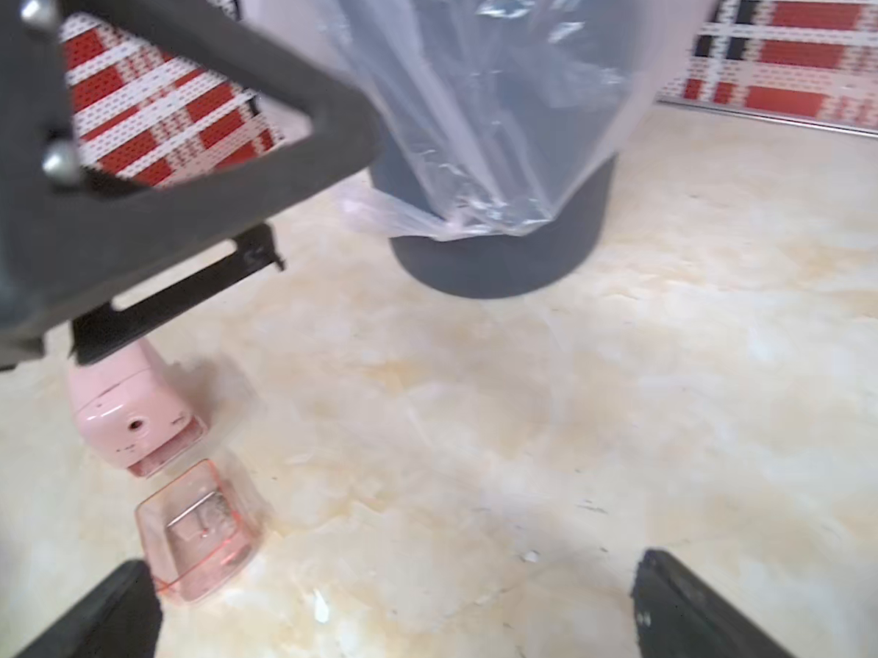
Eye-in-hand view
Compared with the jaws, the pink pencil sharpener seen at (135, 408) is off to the left.
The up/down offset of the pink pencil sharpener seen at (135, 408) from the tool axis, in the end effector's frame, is 3.8 inches down.
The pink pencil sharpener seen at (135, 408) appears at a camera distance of 11.9 inches.
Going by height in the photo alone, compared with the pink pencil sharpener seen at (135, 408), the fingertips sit lower.
